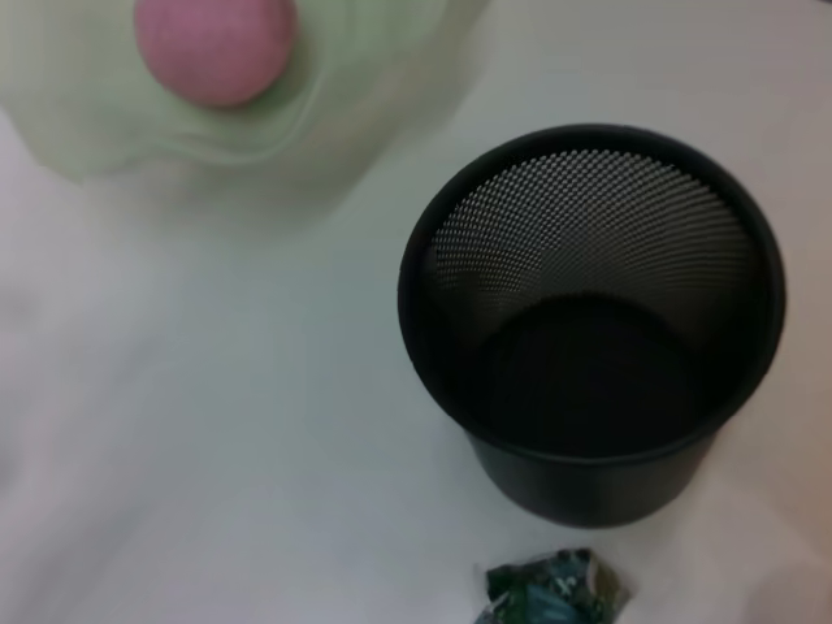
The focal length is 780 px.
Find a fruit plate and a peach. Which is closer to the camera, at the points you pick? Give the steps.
Fruit plate: at (92, 130), depth ≈ 34.6 cm
Peach: at (213, 47), depth ≈ 29.2 cm
Comparison: 29.2 < 34.6
Closer to the camera: peach
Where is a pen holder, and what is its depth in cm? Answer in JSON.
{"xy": [590, 326], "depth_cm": 27.1}
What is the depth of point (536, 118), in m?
0.314
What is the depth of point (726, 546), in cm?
24.1
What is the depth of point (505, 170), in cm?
20.4
